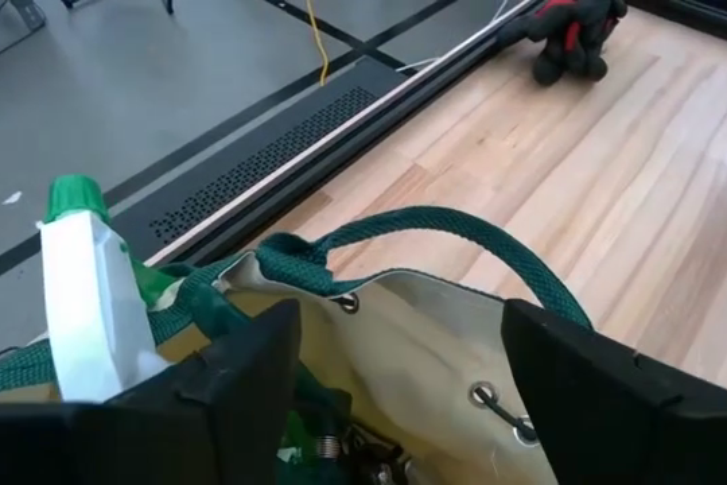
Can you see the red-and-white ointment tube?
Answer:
No
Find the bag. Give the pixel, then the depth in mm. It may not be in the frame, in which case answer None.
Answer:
column 430, row 338, 147 mm
